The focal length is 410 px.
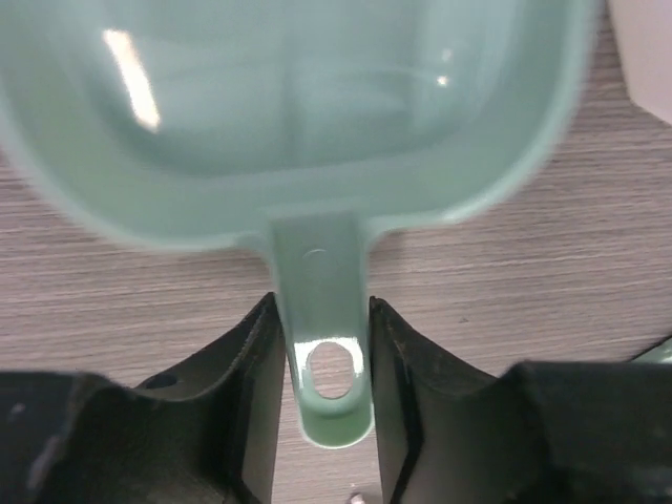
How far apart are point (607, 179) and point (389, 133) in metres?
0.083

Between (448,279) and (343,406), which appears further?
(448,279)

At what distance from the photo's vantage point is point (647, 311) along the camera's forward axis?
0.610 ft

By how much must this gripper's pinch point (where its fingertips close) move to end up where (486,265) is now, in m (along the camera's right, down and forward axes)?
(0.062, -0.014, 0.013)

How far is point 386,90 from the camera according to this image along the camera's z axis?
0.124 metres

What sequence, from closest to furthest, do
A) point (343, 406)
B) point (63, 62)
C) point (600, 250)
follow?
point (63, 62)
point (343, 406)
point (600, 250)

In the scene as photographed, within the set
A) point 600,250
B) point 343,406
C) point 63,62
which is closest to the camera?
point 63,62

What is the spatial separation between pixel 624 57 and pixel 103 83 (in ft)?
0.508

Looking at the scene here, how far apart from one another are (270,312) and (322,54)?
0.076 meters

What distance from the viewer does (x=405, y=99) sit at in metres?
0.126

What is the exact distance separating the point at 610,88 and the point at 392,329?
104mm

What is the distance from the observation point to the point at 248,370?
0.083 m

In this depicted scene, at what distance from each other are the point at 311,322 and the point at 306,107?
6.8cm

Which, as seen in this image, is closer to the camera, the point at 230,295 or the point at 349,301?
the point at 349,301

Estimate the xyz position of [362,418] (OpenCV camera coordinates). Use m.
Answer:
(0.009, 0.056, 0.141)

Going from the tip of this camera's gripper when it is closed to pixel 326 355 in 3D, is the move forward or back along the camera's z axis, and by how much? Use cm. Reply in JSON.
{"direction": "forward", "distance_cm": 3.2}

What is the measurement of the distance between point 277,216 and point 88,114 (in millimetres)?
62

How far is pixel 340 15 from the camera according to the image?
0.111 meters

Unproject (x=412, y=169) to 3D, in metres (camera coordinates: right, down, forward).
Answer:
(0.025, -0.028, 0.137)

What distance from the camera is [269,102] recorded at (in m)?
0.123

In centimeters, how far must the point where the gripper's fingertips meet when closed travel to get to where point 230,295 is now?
3.9

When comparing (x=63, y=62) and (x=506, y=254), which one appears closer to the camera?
(x=63, y=62)

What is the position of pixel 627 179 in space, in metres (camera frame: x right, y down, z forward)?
(0.105, -0.027, 0.147)

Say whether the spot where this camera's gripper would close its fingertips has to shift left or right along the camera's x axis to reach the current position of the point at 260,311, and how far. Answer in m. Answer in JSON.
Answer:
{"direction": "left", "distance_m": 0.020}

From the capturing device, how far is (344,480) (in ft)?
0.786

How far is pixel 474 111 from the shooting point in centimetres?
13.0

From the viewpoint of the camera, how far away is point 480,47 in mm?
119
